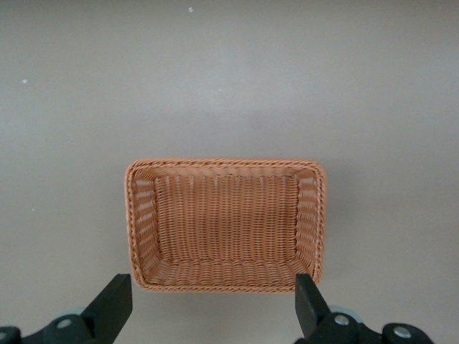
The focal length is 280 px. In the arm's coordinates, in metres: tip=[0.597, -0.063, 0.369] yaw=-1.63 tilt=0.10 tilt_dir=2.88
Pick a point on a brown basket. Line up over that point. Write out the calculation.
Brown basket: at (217, 225)
Where the gripper would land: (229, 174)
Error right in the picture ~ -0.027 m
Error up in the picture ~ -0.104 m
Picture right, in the arm's axes = (cos(yaw), sin(yaw)) = (cos(-1.63), sin(-1.63)) = (-0.059, -0.998)
Picture up, in the arm's axes = (-sin(yaw), cos(yaw)) = (0.998, -0.059)
Move = error right * picture right + error up * picture up = -0.027 * (-0.059, -0.998) + (-0.104) * (0.998, -0.059) = (-0.102, 0.033) m
New position = tip + move = (0.597, -0.063) + (-0.102, 0.033) = (0.495, -0.030) m
Length of the move = sqrt((-0.102)**2 + 0.033**2) = 0.107 m
Lined up already (within 0.02 m)? 0.107 >= 0.02, so no
